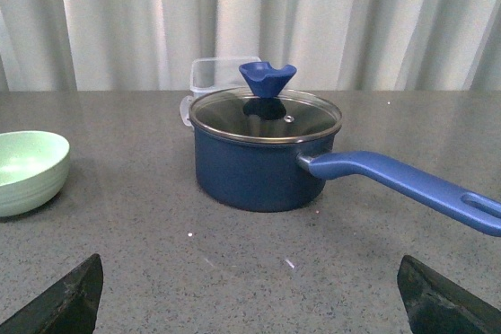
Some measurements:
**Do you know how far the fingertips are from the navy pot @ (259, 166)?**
Distance is 10.1 in.

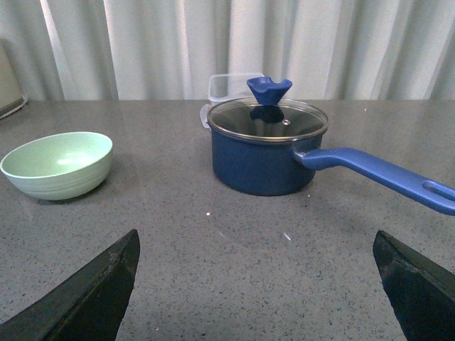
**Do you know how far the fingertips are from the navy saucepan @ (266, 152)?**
Distance is 9.9 in.

